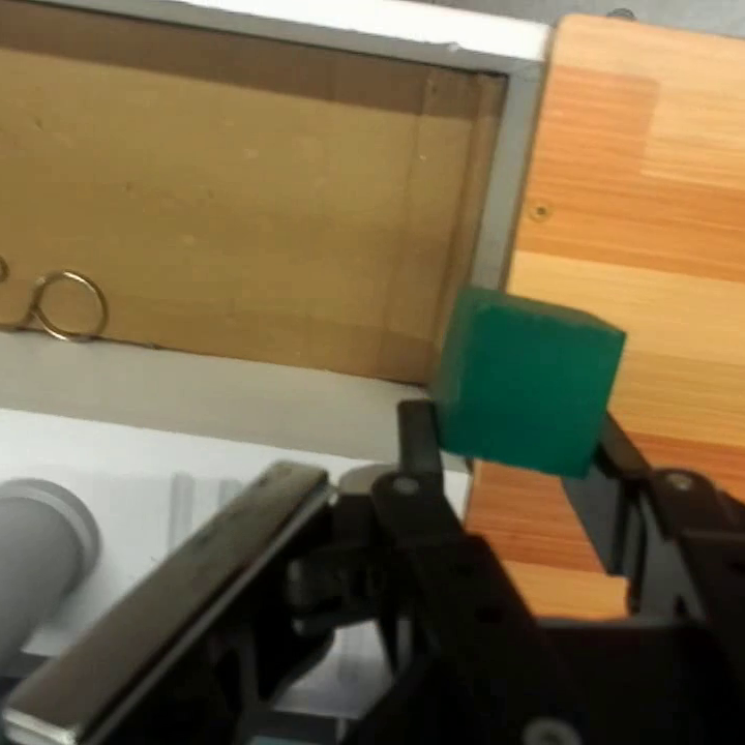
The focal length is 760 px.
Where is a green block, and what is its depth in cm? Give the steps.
Pixel: (528, 363)
Opposite edges: (502, 462), (544, 303)
Apparent size = sqrt((544 - 502)^2 + (462 - 303)^2) = 164 px
Actual size: about 3.2 cm
Depth = focal length * actual size / apparent size = 760 * 3.2 / 164 = 14.8 cm
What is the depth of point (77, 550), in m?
0.289
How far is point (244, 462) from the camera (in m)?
0.287
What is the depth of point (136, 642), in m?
0.088
